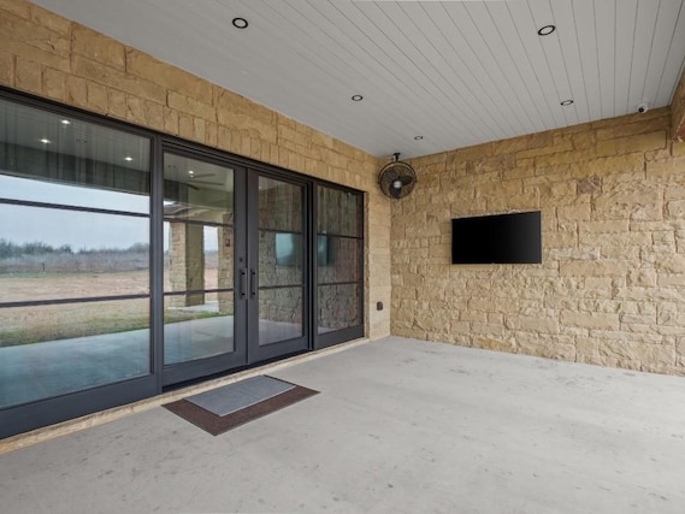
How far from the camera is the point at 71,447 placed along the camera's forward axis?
7.11 ft

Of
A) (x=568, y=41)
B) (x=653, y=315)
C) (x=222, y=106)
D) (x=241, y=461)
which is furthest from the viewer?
(x=653, y=315)

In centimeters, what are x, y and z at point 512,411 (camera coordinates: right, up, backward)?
(137, -125, -291)

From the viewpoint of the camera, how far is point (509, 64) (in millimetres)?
3031

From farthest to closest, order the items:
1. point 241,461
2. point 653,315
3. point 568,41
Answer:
point 653,315 → point 568,41 → point 241,461

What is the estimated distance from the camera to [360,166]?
17.2ft

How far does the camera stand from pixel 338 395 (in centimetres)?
317

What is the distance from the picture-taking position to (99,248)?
2653 millimetres

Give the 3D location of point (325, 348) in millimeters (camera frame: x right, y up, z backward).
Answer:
(-235, -1222, -4674)

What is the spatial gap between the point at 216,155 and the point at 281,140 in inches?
33.6

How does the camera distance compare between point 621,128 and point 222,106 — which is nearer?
point 222,106

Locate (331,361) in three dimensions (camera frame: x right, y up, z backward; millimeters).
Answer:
(-141, -1280, -4279)

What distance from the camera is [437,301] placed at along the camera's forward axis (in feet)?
17.5

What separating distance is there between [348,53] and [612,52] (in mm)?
2093

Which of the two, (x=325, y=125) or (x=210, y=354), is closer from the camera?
(x=210, y=354)

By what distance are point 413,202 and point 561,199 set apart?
77.2 inches

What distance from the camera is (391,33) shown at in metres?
2.59

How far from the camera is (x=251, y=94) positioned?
3.47 meters

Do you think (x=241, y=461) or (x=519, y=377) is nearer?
(x=241, y=461)

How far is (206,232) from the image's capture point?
3407 millimetres

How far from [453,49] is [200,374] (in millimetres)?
3572

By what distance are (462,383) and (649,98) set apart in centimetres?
344

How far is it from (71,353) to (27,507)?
1146 millimetres
